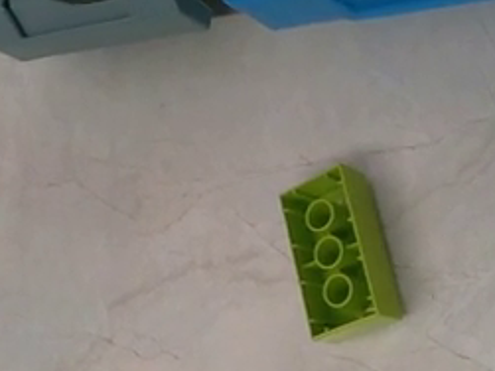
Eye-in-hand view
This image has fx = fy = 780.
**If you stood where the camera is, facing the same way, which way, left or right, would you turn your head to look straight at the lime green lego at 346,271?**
right

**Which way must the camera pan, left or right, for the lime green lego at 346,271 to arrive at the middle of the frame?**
right

